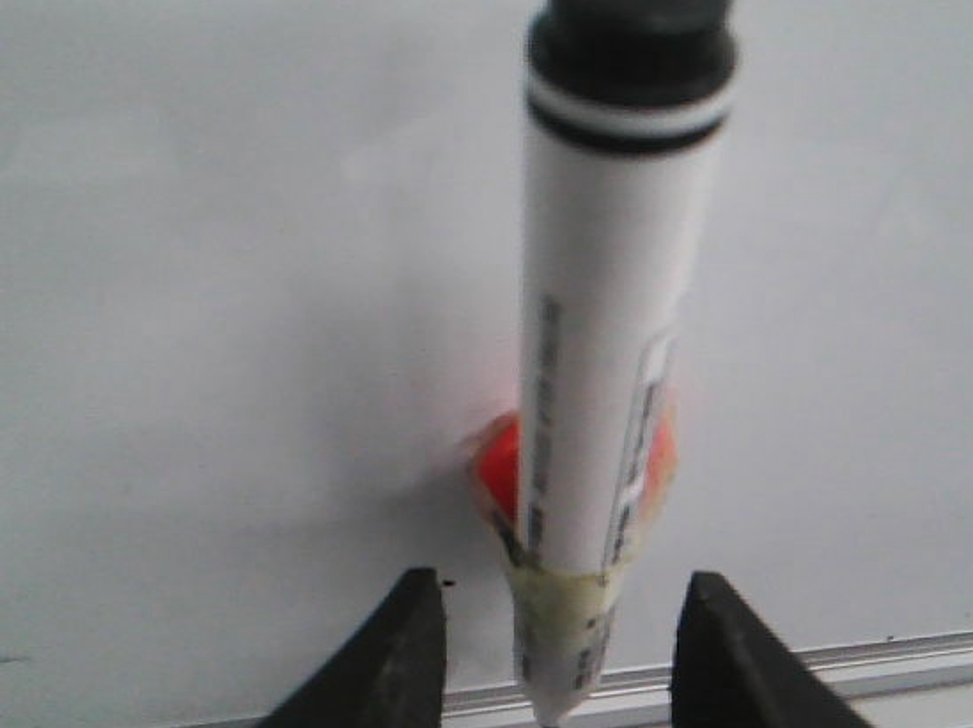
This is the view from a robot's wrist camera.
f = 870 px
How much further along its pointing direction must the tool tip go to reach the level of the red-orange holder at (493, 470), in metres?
0.01
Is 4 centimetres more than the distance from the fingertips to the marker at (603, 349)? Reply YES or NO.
NO
